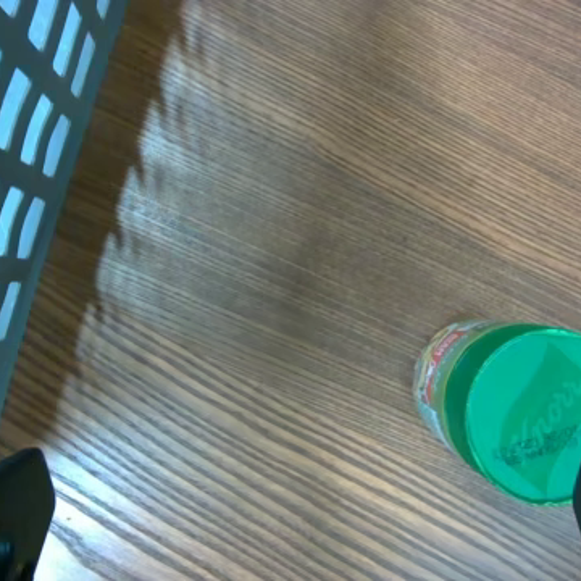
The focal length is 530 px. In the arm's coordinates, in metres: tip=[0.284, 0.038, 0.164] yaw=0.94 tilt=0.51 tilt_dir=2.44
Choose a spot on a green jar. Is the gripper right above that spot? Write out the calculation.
Green jar: pixel (525, 397)
Where the gripper would land: (301, 374)
Error right in the image: about 0.082 m
Error up in the image: about 0.000 m
Image right, in the arm's axes = (cos(yaw), sin(yaw)) = (cos(0.94), sin(0.94)) = (0.590, 0.808)
Image up, in the arm's axes = (-sin(yaw), cos(yaw)) = (-0.808, 0.590)
Move = error right * image right + error up * image up = 0.082 * (0.590, 0.808) + 0.000 * (-0.808, 0.590) = (0.048, 0.066) m
Goal = tip + move = (0.284, 0.038) + (0.048, 0.066) = (0.332, 0.104) m
Length of the move = sqrt(0.048^2 + 0.066^2) = 0.082 m
Lined up (within 0.02 m)? 0.082 >= 0.02, so no
